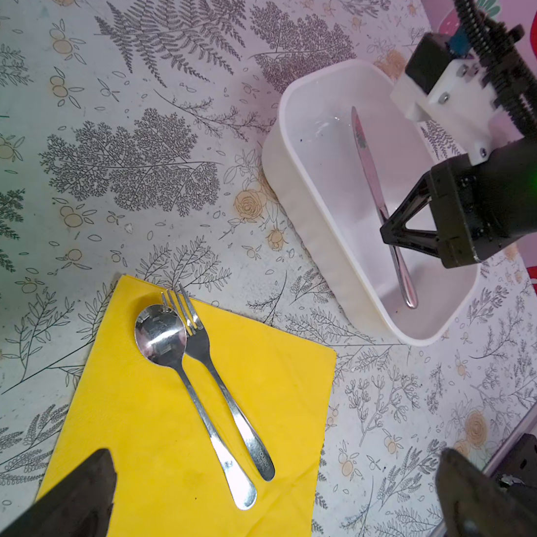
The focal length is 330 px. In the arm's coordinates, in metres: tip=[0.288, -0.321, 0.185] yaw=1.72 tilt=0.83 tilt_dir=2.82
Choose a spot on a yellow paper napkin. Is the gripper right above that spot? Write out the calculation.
Yellow paper napkin: at (152, 428)
Where the gripper would land: (170, 409)
Error right in the image ≈ -0.011 m
Error up in the image ≈ -0.012 m
Image right, in the arm's axes = (cos(yaw), sin(yaw)) = (cos(1.72), sin(1.72)) = (-0.149, 0.989)
Image up, in the arm's axes = (-sin(yaw), cos(yaw)) = (-0.989, -0.149)
Move = error right · image right + error up · image up = -0.011 · (-0.149, 0.989) + (-0.012) · (-0.989, -0.149) = (0.014, -0.009) m
Goal = tip + move = (0.288, -0.321) + (0.014, -0.009) = (0.302, -0.330) m
Length of the move = √(0.014² + (-0.009)²) = 0.017 m
Lined up (within 0.02 m)? 0.017 < 0.02, so yes
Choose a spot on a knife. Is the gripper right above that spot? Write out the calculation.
Knife: at (368, 164)
Where the gripper would land: (170, 409)
Error right in the image ≈ 0.192 m
Error up in the image ≈ 0.234 m
Image right, in the arm's axes = (cos(yaw), sin(yaw)) = (cos(1.72), sin(1.72)) = (-0.149, 0.989)
Image up, in the arm's axes = (-sin(yaw), cos(yaw)) = (-0.989, -0.149)
Move = error right · image right + error up · image up = 0.192 · (-0.149, 0.989) + 0.234 · (-0.989, -0.149) = (-0.260, 0.155) m
Goal = tip + move = (0.288, -0.321) + (-0.260, 0.155) = (0.028, -0.166) m
Length of the move = √((-0.260)² + 0.155²) = 0.303 m
Lined up (within 0.02 m)? 0.303 ≥ 0.02, so no
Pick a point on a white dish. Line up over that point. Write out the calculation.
White dish: at (294, 194)
Where the gripper would land: (170, 409)
Error right in the image ≈ 0.085 m
Error up in the image ≈ 0.164 m
Image right, in the arm's axes = (cos(yaw), sin(yaw)) = (cos(1.72), sin(1.72)) = (-0.149, 0.989)
Image up, in the arm's axes = (-sin(yaw), cos(yaw)) = (-0.989, -0.149)
Move = error right · image right + error up · image up = 0.085 · (-0.149, 0.989) + 0.164 · (-0.989, -0.149) = (-0.175, 0.060) m
Goal = tip + move = (0.288, -0.321) + (-0.175, 0.060) = (0.113, -0.261) m
Length of the move = √((-0.175)² + 0.060²) = 0.185 m
Already lined up (within 0.02 m)? 0.185 ≥ 0.02, so no
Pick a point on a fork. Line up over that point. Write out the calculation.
Fork: at (200, 346)
Where the gripper would land: (170, 409)
Error right in the image ≈ 0.020 m
Error up in the image ≈ 0.044 m
Image right, in the arm's axes = (cos(yaw), sin(yaw)) = (cos(1.72), sin(1.72)) = (-0.149, 0.989)
Image up, in the arm's axes = (-sin(yaw), cos(yaw)) = (-0.989, -0.149)
Move = error right · image right + error up · image up = 0.020 · (-0.149, 0.989) + 0.044 · (-0.989, -0.149) = (-0.046, 0.013) m
Goal = tip + move = (0.288, -0.321) + (-0.046, 0.013) = (0.242, -0.308) m
Length of the move = √((-0.046)² + 0.013²) = 0.048 m
Already lined up (within 0.02 m)? 0.048 ≥ 0.02, so no
